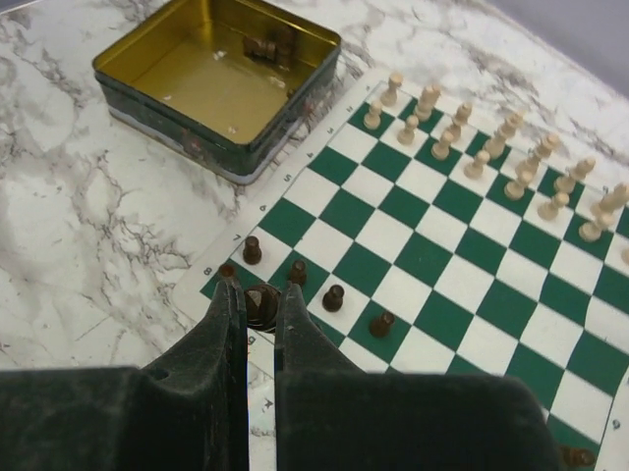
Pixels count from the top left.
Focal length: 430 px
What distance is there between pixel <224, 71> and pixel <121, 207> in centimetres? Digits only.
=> 18.6
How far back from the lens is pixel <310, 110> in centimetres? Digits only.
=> 42.3
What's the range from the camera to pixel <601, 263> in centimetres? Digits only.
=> 38.2
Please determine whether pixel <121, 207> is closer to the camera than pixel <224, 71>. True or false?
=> True.
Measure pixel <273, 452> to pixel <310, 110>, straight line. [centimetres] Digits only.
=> 39.5
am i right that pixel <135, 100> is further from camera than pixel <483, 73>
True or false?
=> False.
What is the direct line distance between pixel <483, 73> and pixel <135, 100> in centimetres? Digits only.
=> 37.1
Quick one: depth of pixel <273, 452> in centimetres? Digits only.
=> 5.9
